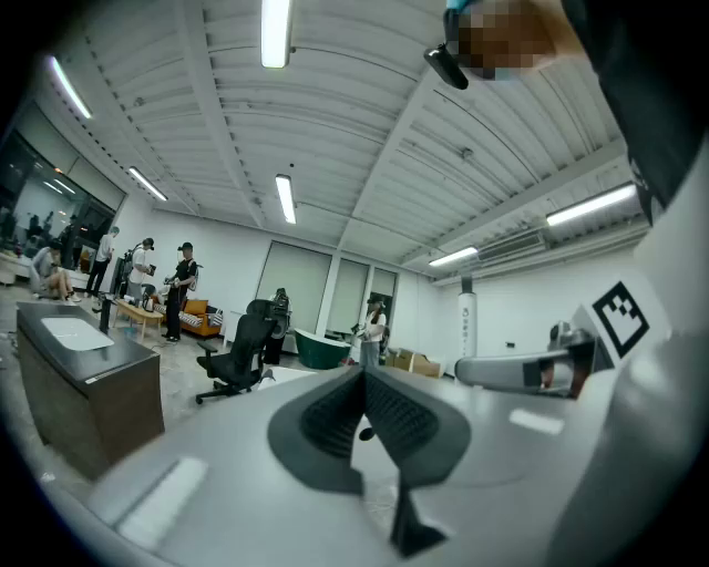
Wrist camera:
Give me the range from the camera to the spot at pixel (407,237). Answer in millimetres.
About 2723mm.
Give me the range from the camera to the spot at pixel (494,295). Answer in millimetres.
About 2965mm.
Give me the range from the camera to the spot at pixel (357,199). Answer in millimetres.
About 2342mm.
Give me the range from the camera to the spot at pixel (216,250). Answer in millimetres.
About 3147mm.
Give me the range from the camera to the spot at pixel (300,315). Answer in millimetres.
About 3634mm.
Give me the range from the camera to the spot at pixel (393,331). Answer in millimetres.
About 4022mm.
